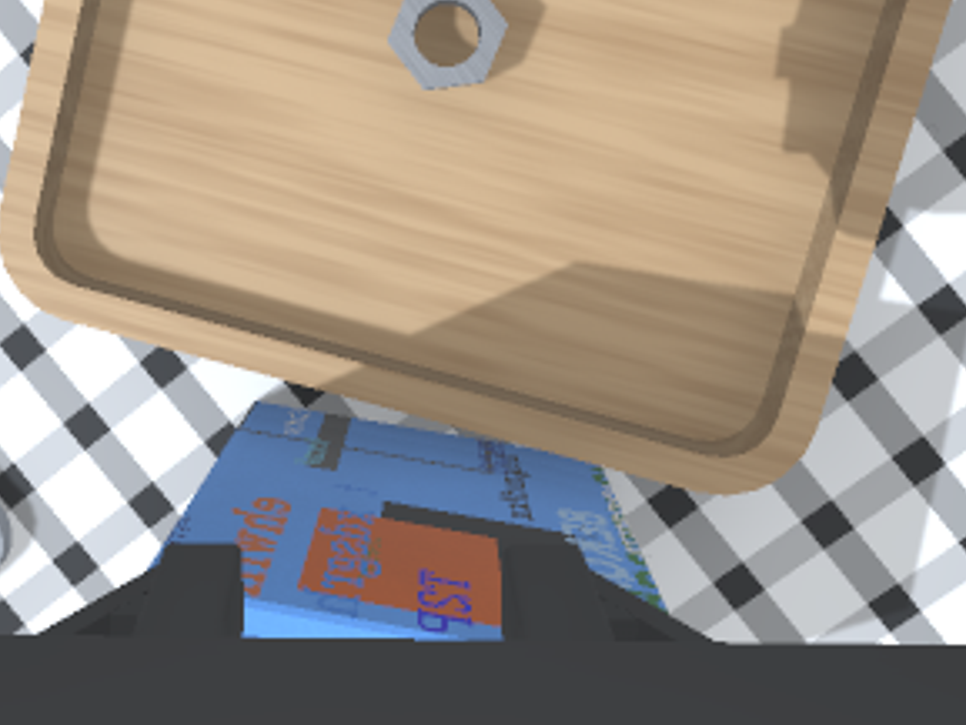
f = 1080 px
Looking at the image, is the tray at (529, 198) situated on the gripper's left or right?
right
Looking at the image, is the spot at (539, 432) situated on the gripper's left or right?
right
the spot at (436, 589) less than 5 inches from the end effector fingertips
Yes
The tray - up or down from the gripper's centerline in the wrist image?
up
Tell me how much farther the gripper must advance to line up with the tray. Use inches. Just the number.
4.5
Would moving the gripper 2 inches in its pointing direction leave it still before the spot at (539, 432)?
Yes
